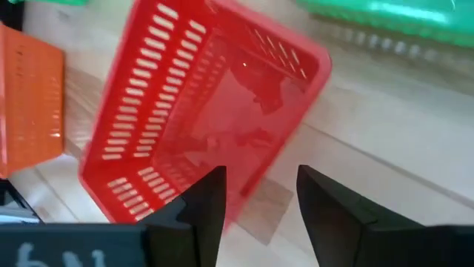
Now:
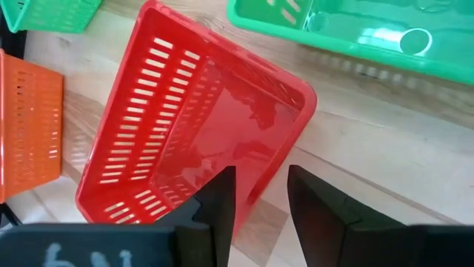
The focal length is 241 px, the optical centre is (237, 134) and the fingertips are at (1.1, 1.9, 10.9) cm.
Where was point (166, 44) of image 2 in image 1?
[170, 11]
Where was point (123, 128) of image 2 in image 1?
[125, 104]
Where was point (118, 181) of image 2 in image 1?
[120, 158]
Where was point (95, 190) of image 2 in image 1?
[97, 168]
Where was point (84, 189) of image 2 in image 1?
[86, 167]
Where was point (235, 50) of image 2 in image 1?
[245, 13]
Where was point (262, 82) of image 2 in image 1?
[270, 53]
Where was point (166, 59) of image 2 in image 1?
[170, 30]
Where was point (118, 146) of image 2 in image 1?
[120, 123]
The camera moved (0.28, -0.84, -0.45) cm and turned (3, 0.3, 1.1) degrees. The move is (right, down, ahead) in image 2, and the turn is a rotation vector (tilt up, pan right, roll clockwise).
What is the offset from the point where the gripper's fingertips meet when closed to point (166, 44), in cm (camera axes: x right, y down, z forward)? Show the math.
In image 1: (170, 11)
Lens distortion: small
With the camera's turn undone = (170, 11) rotated by (-3, -0.3, -1.1) degrees = (168, 28)
Parallax in y = 28 - 44 = -16 px
Pixels from centre = 28 - 134 = -106 px
Depth = (focal length * move down - pixels from centre * move ahead) / parallax = (241 * (-0.84) - (-106) * (-0.45)) / (-16) = (-202.44 - 47.7) / (-16) = -250.14 / (-16) = 15.6 cm
Right of the camera = (x - centre x) * depth / focal length = (166 - 237) * 15.6 / 241 = -4.6 cm
Down from the camera = (y - centre y) * depth / focal length = (44 - 134) * 15.6 / 241 = -5.8 cm
Offset = (right, down, depth) - fingertips = (-4.6, -5.8, 15.6) - (1.1, 1.9, 10.9) = (-5.7, -7.7, 4.7) cm
Between the fingers? no
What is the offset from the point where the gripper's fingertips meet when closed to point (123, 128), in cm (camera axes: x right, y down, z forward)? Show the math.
In image 1: (125, 104)
Lens distortion: small
With the camera's turn undone = (125, 104) rotated by (-3, -0.3, -1.1) degrees = (124, 119)
Parallax in y = 119 - 128 = -9 px, too small to triangulate
Depth by eye: about 17.7 cm
Right of the camera = (x - centre x) * depth / focal length = (123 - 237) * 17.7 / 241 = -8.4 cm
Down from the camera = (y - centre y) * depth / focal length = (128 - 134) * 17.7 / 241 = -0.4 cm
Offset = (right, down, depth) - fingertips = (-8.4, -0.4, 17.7) - (1.1, 1.9, 10.9) = (-9.5, -2.3, 6.8) cm
Between the fingers? no
